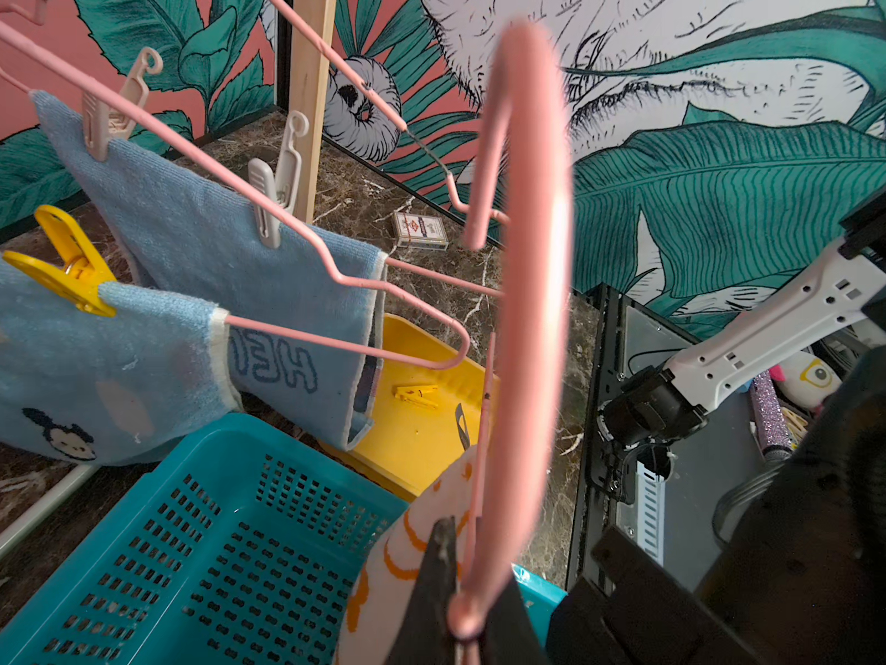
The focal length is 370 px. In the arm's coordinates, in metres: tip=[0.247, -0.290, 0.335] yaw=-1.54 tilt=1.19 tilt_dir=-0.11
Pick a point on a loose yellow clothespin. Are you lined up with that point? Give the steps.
Loose yellow clothespin: at (416, 396)
Going straight down, the gripper lands at: (334, 618)
Offset right in the picture ≈ 0.054 m
Offset up in the picture ≈ 0.204 m
Picture right, in the arm's axes = (cos(yaw), sin(yaw)) = (cos(-1.54), sin(-1.54)) = (0.031, -1.000)
Picture up, in the arm's axes = (-sin(yaw), cos(yaw)) = (1.000, 0.031)
Move = offset right × picture right + offset up × picture up = 0.054 × (0.031, -1.000) + 0.204 × (1.000, 0.031) = (0.206, -0.048) m
Goal = tip + move = (0.247, -0.290) + (0.206, -0.048) = (0.453, -0.338) m
Length of the move = √(0.206² + (-0.048)²) = 0.212 m
Lined up (within 0.02 m)? 0.212 ≥ 0.02, so no
